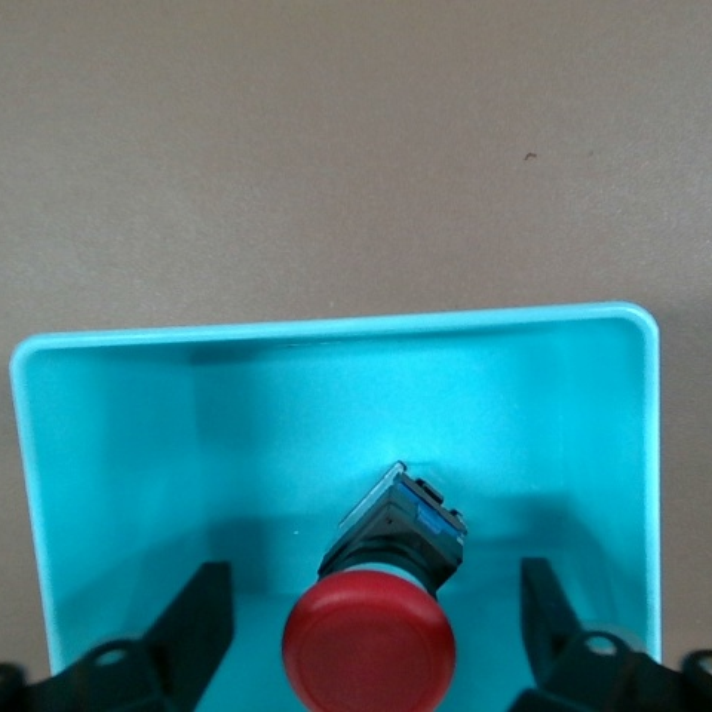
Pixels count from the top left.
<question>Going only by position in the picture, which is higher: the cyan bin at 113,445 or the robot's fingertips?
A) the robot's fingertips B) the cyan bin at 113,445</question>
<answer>B</answer>
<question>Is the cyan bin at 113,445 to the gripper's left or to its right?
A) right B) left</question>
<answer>B</answer>
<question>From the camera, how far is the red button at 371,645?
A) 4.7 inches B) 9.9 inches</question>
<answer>A</answer>
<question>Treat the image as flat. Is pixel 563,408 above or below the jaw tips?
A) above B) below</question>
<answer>A</answer>
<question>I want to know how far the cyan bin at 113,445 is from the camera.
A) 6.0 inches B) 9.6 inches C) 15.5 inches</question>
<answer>A</answer>
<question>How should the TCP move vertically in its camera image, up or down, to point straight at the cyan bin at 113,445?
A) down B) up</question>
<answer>B</answer>
